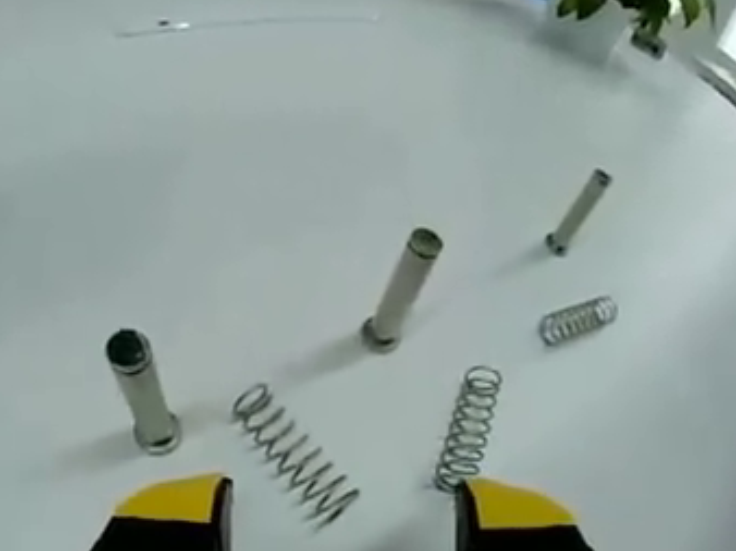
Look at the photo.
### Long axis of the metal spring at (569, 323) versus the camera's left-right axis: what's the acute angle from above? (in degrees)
24°

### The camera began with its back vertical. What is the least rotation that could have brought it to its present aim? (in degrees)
47°

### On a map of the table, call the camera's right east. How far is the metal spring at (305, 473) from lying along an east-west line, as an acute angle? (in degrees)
49°

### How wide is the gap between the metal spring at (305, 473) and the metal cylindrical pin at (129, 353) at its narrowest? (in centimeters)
2.0 cm

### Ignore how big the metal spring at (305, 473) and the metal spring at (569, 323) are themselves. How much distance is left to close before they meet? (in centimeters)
12.0 cm

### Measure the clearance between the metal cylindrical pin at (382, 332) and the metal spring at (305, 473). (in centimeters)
4.6 cm

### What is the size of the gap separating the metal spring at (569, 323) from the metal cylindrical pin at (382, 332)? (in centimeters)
7.6 cm

